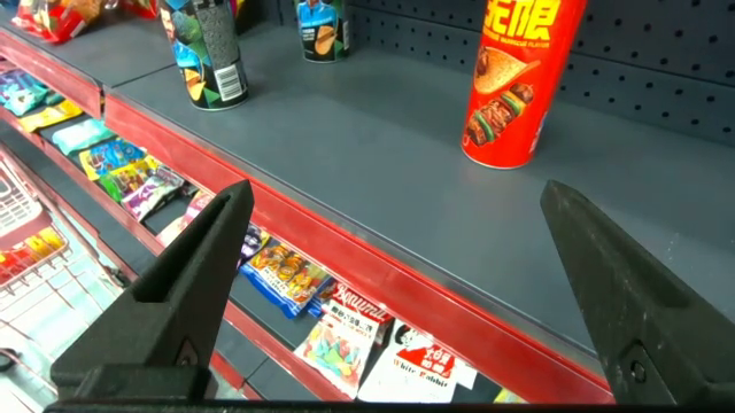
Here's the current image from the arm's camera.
The point at [267, 361] closer than the point at [528, 210]? Answer: no
Please report the distance between the lens and the point at [640, 86]. Roughly is fine. Answer: approx. 39 centimeters
Please tell me whether the grey shelf @ [380, 171] or the point at [567, 223] is farther from the camera. Answer: the grey shelf @ [380, 171]
how far between the point at [640, 86] and the point at [528, 210]
Roughly is fine. Answer: approx. 21 centimeters
i need the depth for the point at [397, 352]
Roughly is fine. Answer: approx. 61 centimeters
What is the distance between the camera and the point at [358, 316]? Roughly is fine. Answer: approx. 65 centimeters
Distance between the point at [202, 118] and the grey shelf @ [380, 171] please
Roughly is fine. Answer: approx. 21 centimeters
In three-dimensional space, how far apart are the point at [267, 361] and the point at [358, 316]? Roughly is fine. Answer: approx. 52 centimeters
